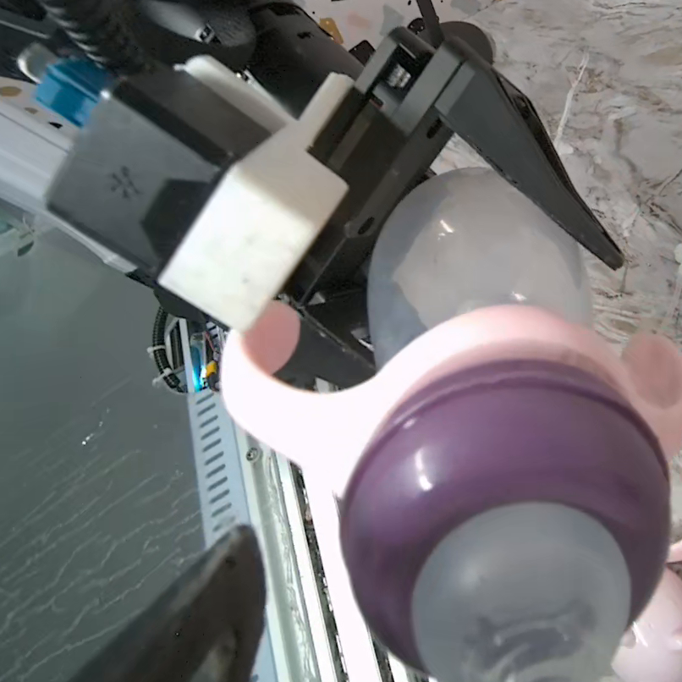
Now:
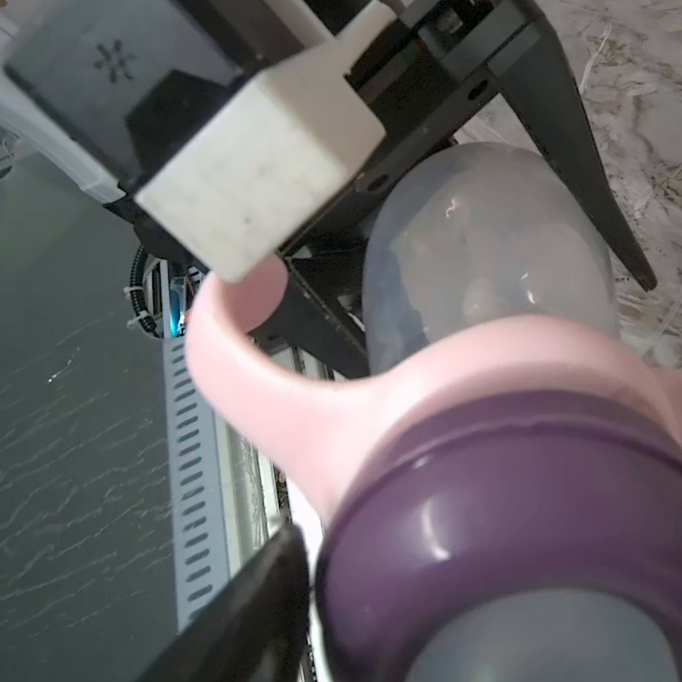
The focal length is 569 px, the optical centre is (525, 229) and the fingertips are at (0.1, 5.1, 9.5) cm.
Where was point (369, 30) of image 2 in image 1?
[328, 102]
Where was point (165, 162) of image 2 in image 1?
[175, 249]
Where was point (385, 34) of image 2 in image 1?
[345, 101]
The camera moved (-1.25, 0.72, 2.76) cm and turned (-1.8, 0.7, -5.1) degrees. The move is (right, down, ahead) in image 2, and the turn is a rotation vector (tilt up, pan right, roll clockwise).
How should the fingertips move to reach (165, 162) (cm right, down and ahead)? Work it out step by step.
In image 1: (175, 249)
Lens distortion: small, but non-square pixels can throw off triangulation
Depth by eye ≈ 8.3 cm
Right of the camera = (x − centre x) × depth ÷ focal length = (165 − 525) × 8.3 ÷ 569 = -5.3 cm
Down from the camera = (y − centre y) × depth ÷ focal length = (162 − 229) × 8.3 ÷ 569 = -1.0 cm
From the fingertips = (right, down, depth) − fingertips = (-5.3, -1.0, 8.3) − (0.1, 5.1, 9.5) = (-5.4, -6.1, -1.2) cm
Would the fingertips close on that exact spot? no
